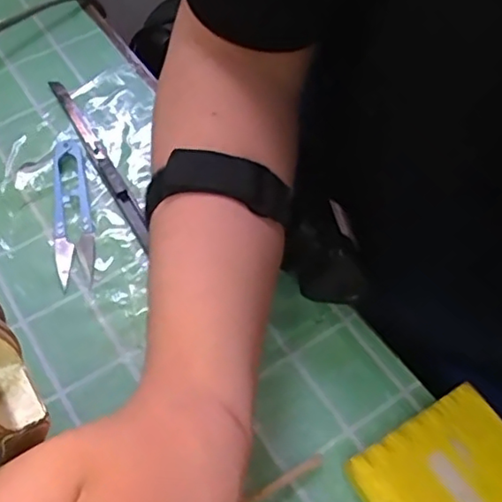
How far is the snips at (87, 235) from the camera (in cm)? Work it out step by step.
Edge pixels: (57, 143), (65, 292)
Physical size ≈ 9.4 cm
Apparent size = sqrt((65 - 57)^2 + (292 - 143)^2) = 149 px
Focal length ≈ 600 px
Distance from the camera = focal length * physical size / apparent size = 600 * 9.4 / 149 = 37.9 cm
